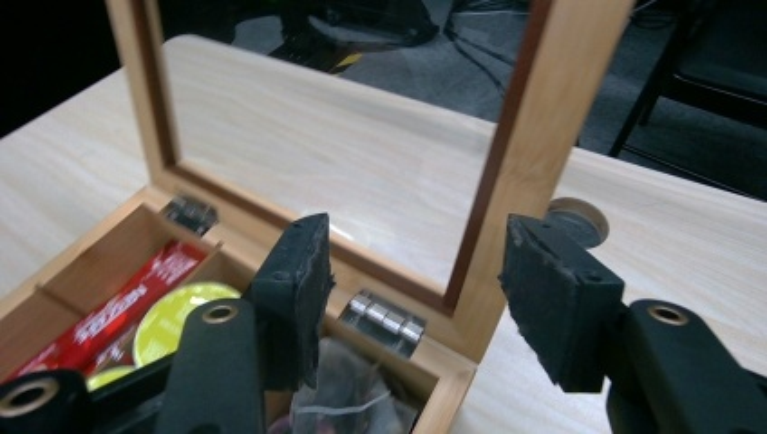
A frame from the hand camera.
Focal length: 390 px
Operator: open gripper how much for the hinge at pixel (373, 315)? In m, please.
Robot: 0.017 m
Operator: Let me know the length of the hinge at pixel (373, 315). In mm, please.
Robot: 38 mm
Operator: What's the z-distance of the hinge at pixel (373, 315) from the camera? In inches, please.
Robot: 7.3 in
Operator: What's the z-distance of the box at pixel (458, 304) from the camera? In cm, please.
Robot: 16.3 cm
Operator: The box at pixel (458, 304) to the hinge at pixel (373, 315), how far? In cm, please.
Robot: 4.4 cm
